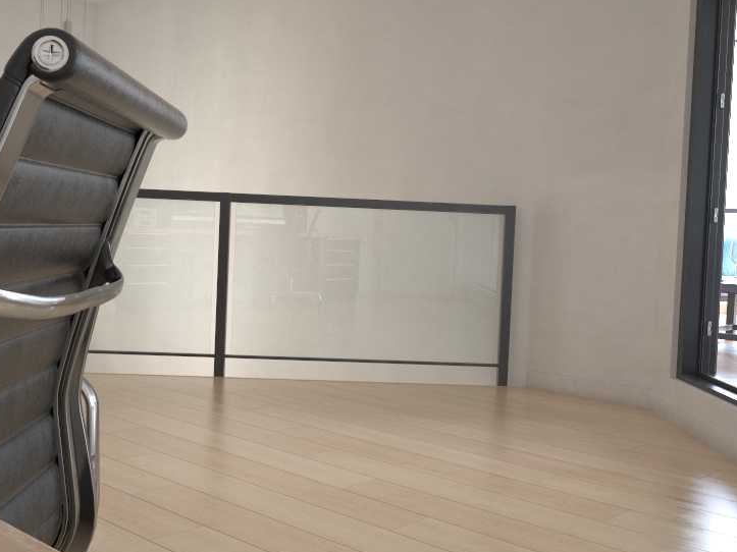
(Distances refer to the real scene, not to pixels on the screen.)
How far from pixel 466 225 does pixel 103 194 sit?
13.3 ft

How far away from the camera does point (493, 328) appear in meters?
5.01

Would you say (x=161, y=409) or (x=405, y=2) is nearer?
(x=161, y=409)

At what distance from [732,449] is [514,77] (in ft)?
7.98

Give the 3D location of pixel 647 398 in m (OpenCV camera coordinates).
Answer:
(1.40, 0.62, 4.51)

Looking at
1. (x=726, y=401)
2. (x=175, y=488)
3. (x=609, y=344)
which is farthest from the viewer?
(x=609, y=344)

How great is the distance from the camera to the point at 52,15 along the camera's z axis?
7773 millimetres

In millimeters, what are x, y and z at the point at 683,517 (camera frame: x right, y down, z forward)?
(974, 748, 2778)

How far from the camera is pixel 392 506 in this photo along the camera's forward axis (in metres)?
2.79

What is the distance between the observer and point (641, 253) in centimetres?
453

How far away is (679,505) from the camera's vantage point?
2903 millimetres

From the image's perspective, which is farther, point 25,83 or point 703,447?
point 703,447

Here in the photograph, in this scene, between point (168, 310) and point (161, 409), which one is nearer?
point (161, 409)

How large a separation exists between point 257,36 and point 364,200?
2250 millimetres

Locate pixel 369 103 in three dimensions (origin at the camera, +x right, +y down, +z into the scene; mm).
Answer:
(7, -1115, 5812)

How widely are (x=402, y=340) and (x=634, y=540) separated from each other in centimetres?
254

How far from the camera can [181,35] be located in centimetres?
719

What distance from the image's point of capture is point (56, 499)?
1074 mm

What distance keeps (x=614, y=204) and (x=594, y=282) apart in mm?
424

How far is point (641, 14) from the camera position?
451cm

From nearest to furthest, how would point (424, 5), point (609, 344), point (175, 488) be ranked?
point (175, 488) → point (609, 344) → point (424, 5)

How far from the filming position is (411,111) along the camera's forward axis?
18.3 feet

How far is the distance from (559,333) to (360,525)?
252 cm
